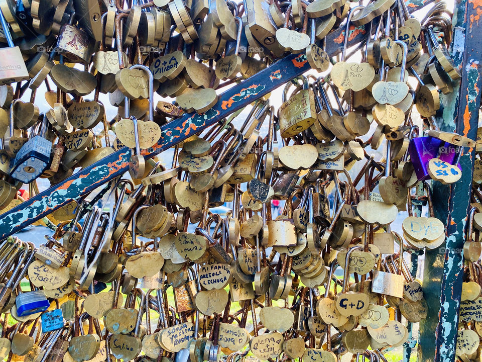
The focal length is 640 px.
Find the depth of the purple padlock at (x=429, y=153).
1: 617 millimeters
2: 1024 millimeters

1

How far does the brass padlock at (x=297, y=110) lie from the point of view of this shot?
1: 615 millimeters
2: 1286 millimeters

1

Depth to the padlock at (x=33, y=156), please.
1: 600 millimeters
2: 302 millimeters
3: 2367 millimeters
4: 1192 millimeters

1

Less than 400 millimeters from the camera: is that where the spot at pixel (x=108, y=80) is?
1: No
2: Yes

1

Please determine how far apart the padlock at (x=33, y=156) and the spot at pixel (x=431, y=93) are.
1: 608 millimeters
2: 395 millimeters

2

